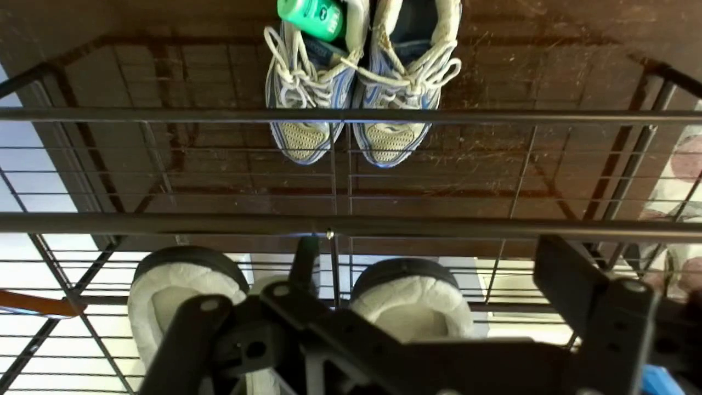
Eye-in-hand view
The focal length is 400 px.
**Question:** Compute the depth difference, the spot at (569, 88) minus the spot at (433, 120). Use mm. Just the number.
**Answer:** 121

**Question:** Which is at a greater distance from the camera, the spot at (400, 302) or the spot at (520, 214)?
**Answer:** spot at (520, 214)

**Question:** Please tell me the depth of the spot at (380, 150) as seen from the camera. Use mm. Just the number.
**Answer:** 519

